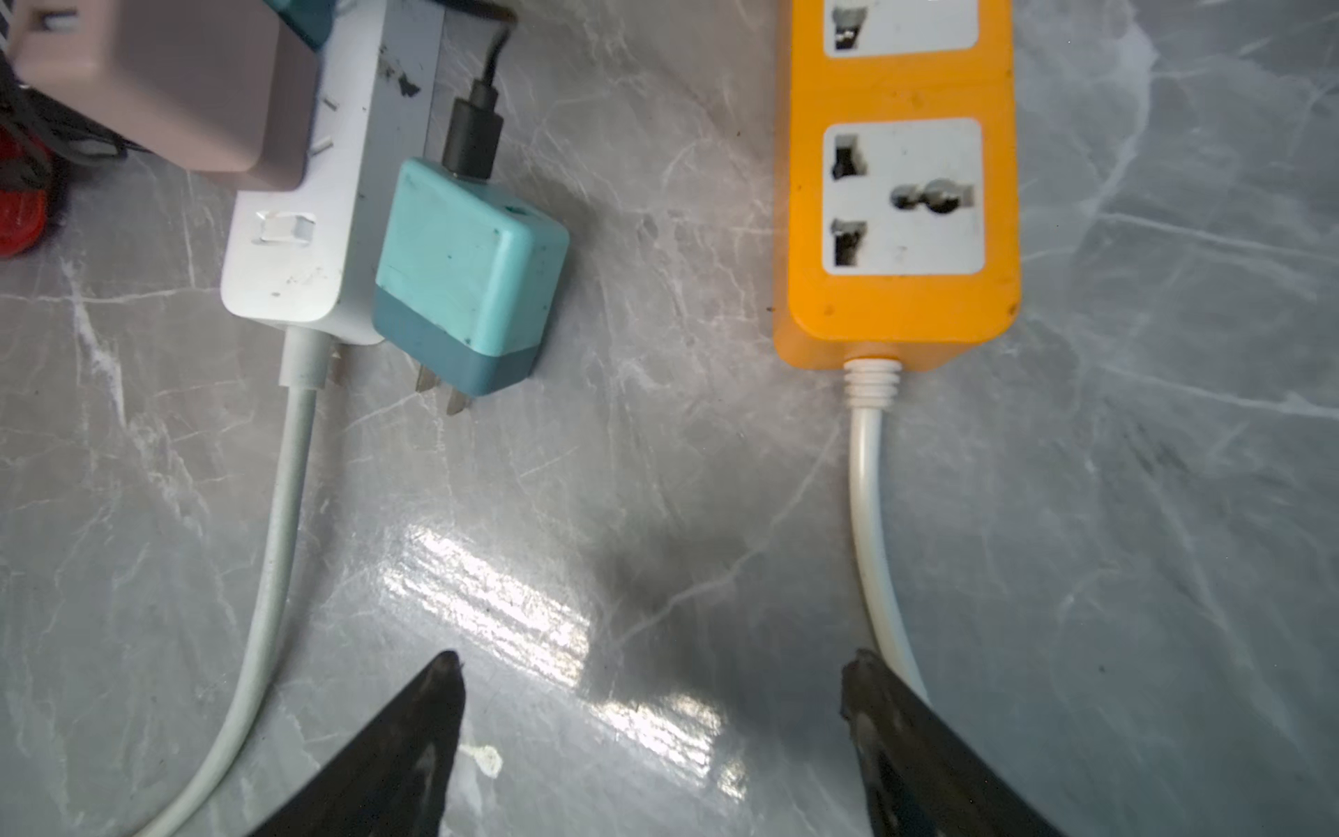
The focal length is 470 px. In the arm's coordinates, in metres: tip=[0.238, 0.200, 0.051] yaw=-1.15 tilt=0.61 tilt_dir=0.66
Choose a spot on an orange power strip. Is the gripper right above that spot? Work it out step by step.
Orange power strip: pixel (899, 268)
Going straight down, the gripper lands at: (679, 618)
Offset right in the picture ≈ 0.052 m
Offset up in the picture ≈ 0.082 m
Picture right, in the arm's axes = (cos(yaw), sin(yaw)) = (cos(-1.15), sin(-1.15)) = (0.408, -0.913)
Picture up, in the arm's axes = (-sin(yaw), cos(yaw)) = (0.913, 0.408)
Move = offset right × picture right + offset up × picture up = 0.052 × (0.408, -0.913) + 0.082 × (0.913, 0.408) = (0.096, -0.014) m
Goal = tip + move = (0.238, 0.200) + (0.096, -0.014) = (0.334, 0.186) m
Length of the move = √(0.096² + (-0.014)²) = 0.097 m
Lined up (within 0.02 m)? 0.097 ≥ 0.02, so no
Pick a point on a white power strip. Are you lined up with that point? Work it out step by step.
White power strip: pixel (304, 236)
Going straight down, the gripper lands at: (679, 618)
Offset right in the picture ≈ -0.105 m
Offset up in the picture ≈ 0.100 m
Picture right, in the arm's axes = (cos(yaw), sin(yaw)) = (cos(-1.15), sin(-1.15)) = (0.408, -0.913)
Picture up, in the arm's axes = (-sin(yaw), cos(yaw)) = (0.913, 0.408)
Move = offset right × picture right + offset up × picture up = -0.105 × (0.408, -0.913) + 0.100 × (0.913, 0.408) = (0.048, 0.137) m
Goal = tip + move = (0.238, 0.200) + (0.048, 0.137) = (0.286, 0.337) m
Length of the move = √(0.048² + 0.137²) = 0.145 m
Lined up (within 0.02 m)? 0.145 ≥ 0.02, so no
